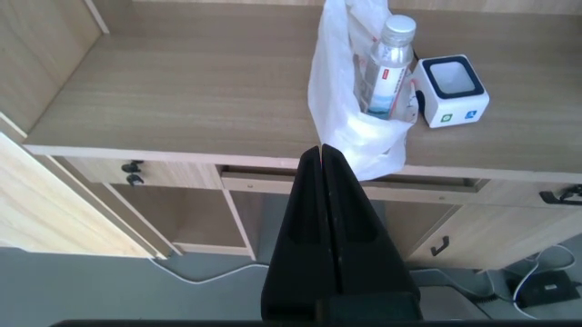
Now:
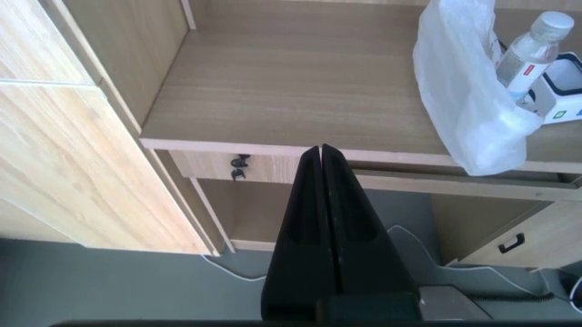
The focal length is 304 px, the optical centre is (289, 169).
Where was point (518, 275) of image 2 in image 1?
[463, 277]
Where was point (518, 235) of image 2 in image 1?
[444, 238]
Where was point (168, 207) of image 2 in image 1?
[88, 212]
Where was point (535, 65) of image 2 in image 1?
[389, 69]
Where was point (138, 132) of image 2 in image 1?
[23, 138]
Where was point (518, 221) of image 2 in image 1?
[439, 224]
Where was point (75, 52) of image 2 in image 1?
out of view
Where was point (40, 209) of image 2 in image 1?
out of view
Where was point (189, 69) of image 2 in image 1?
[91, 74]
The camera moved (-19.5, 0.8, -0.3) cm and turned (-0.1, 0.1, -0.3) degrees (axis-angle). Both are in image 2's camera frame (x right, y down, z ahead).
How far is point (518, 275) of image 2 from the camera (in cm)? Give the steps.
In image 1: (463, 277)
Lens distortion: small
With the camera's turn undone = (463, 277) rotated by (0.1, -0.1, 0.3) degrees = (462, 277)
Parallax in x = 462 - 518 = -56 px
Pixels from centre = 462 - 289 = 173 px
Depth = (focal length * move right - pixels from centre * move ahead) / parallax = (304 * (-19.5) - 173 * (-0.3)) / (-56) = (-5928 - (-51.9)) / (-56) = -5876.1 / (-56) = 104.9 cm
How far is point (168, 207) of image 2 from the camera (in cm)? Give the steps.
In image 1: (88, 212)
Lens distortion: small
With the camera's turn undone = (88, 212) rotated by (0.1, -0.1, 0.3) degrees = (87, 210)
Parallax in x = 87 - 168 = -81 px
Pixels from centre = 87 - 289 = -202 px
Depth = (focal length * move right - pixels from centre * move ahead) / parallax = (304 * (-19.5) - (-202) * (-0.3)) / (-81) = (-5928 - 60.6) / (-81) = -5988.6 / (-81) = 73.9 cm
